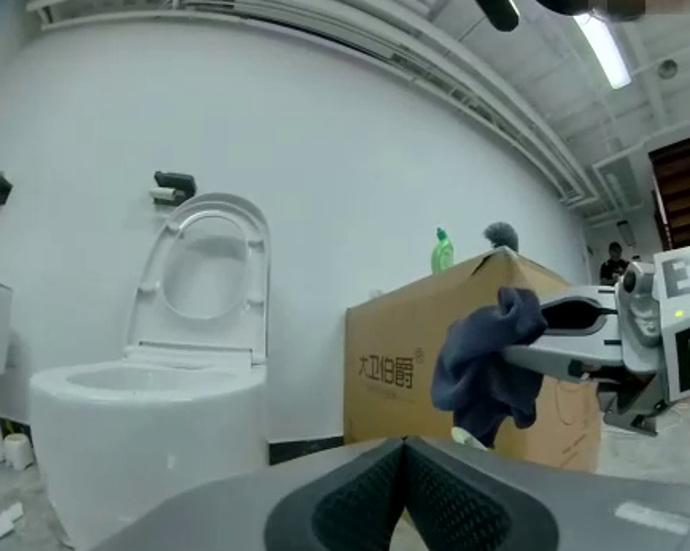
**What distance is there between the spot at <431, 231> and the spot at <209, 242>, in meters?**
1.13 meters.

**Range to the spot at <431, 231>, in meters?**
1.38 meters.

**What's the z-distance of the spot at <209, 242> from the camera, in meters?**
0.77 meters.

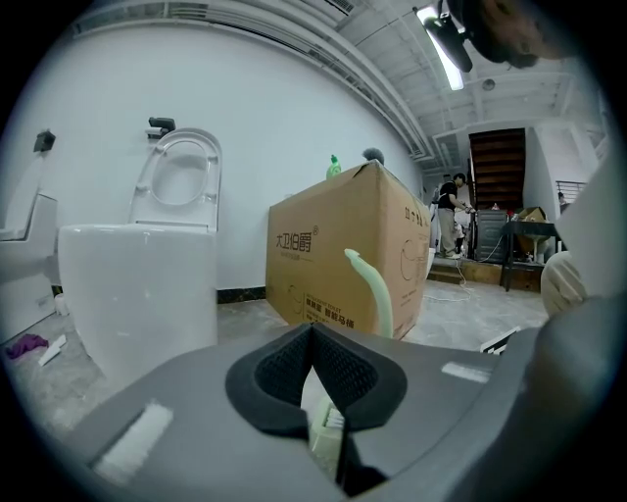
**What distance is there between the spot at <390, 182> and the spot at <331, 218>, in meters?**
0.20 meters.

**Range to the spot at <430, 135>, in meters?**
1.99 meters.

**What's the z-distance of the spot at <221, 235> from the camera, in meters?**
0.82 meters.

